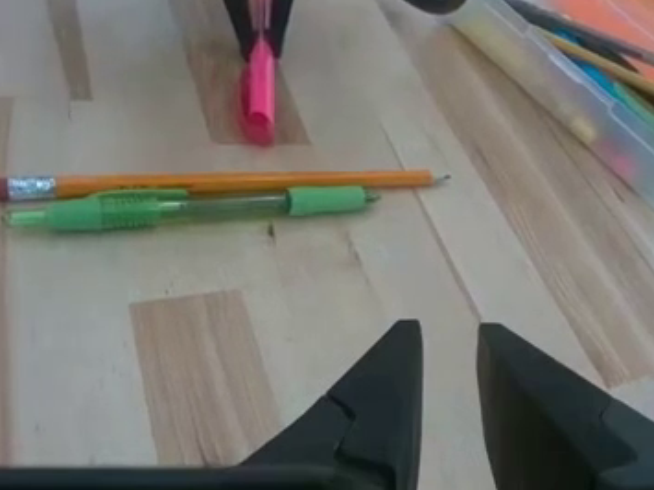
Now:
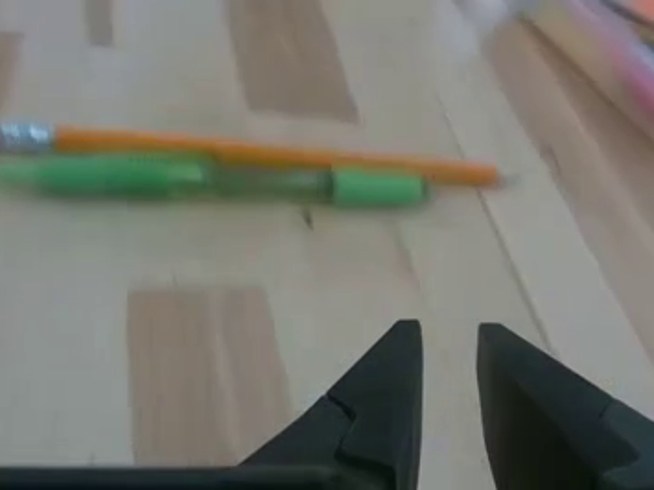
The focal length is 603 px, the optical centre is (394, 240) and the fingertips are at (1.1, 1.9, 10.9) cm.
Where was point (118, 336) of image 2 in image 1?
[128, 344]
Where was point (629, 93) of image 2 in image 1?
[545, 90]
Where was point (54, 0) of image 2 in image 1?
[35, 63]
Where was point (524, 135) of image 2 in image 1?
[454, 137]
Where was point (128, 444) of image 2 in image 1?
[149, 439]
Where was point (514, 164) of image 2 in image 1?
[446, 166]
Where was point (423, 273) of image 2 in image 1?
[371, 268]
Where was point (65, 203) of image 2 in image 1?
[71, 239]
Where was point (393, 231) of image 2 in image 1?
[343, 234]
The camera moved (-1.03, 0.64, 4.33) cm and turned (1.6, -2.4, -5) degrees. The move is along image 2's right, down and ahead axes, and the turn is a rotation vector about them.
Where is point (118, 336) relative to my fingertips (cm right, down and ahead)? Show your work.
In image 1: (128, 344)
Lens distortion: small
Without the rotation = (128, 344) rotated by (-1.6, 2.4, 5) degrees = (148, 337)
Shift in x = 148 − 118 = 30 px
Pixels from centre = 148 − 394 = -246 px
Depth = (focal length × move right − pixels from centre × move ahead) ÷ shift = (603 × (-1.03) − (-246) × 4.33) ÷ 30 = (-621.09 − (-1065.18)) ÷ 30 = 444.09 ÷ 30 = 14.8 cm
Right of the camera = (x − centre x) × depth ÷ focal length = (118 − 394) × 14.8 ÷ 603 = -6.8 cm
Down from the camera = (y − centre y) × depth ÷ focal length = (336 − 240) × 14.8 ÷ 603 = 2.4 cm
Offset = (right, down, depth) − fingertips = (-6.8, 2.4, 14.8) − (1.1, 1.9, 10.9) = (-7.9, 0.5, 3.9) cm
Between the fingers? no
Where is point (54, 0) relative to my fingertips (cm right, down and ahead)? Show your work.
In image 1: (35, 63)
Lens distortion: small
Without the rotation = (35, 63) rotated by (-1.6, 2.4, 5) degrees = (87, 56)
Shift in y = 56 − 0 = 56 px
Pixels from centre = 56 − 240 = -184 px
Depth = (focal length × move down − pixels from centre × move ahead) ÷ shift = (603 × 0.64 − (-184) × 4.33) ÷ 56 = (385.92 − (-796.72)) ÷ 56 = 1182.64 ÷ 56 = 21.1 cm
Right of the camera ≈ -12.1 cm
Down from the camera ≈ -8.5 cm
Offset = (right, down, depth) − fingertips = (-12.1, -8.5, 21.1) − (1.1, 1.9, 10.9) = (-13.2, -10.4, 10.2) cm
Between the fingers? no
